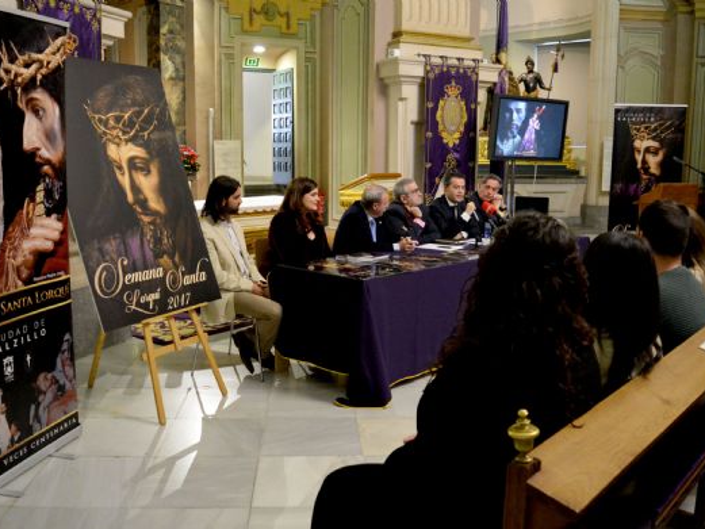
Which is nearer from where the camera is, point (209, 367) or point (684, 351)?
point (684, 351)

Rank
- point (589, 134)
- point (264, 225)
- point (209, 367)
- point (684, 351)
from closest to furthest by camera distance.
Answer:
point (684, 351) < point (209, 367) < point (264, 225) < point (589, 134)

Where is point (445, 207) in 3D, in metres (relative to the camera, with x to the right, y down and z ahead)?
(0.73, -0.44, 6.25)

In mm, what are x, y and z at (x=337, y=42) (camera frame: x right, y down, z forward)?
(-189, -2813, 10163)

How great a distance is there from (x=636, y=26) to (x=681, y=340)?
1175 centimetres

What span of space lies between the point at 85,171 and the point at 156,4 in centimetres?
649

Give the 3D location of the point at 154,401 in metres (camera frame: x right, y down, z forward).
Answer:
(-1.07, 0.74, 4.34)

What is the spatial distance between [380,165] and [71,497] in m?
5.97

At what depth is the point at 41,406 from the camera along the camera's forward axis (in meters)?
3.48

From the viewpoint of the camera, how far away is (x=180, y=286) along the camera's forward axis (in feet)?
13.3

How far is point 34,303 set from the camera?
11.1ft

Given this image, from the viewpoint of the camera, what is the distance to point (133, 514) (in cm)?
304

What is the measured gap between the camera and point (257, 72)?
13728mm

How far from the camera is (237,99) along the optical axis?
1122 cm

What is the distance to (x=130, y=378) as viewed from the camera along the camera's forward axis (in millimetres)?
4807

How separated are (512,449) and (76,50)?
4.04 meters

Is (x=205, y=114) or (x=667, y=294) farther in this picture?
(x=205, y=114)

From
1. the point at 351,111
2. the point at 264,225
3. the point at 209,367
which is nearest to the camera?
the point at 209,367

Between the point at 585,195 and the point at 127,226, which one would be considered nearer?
the point at 127,226

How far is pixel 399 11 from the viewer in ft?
27.1

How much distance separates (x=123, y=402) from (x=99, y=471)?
0.94 m

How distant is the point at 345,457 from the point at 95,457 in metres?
1.12

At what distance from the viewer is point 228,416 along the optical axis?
418 cm
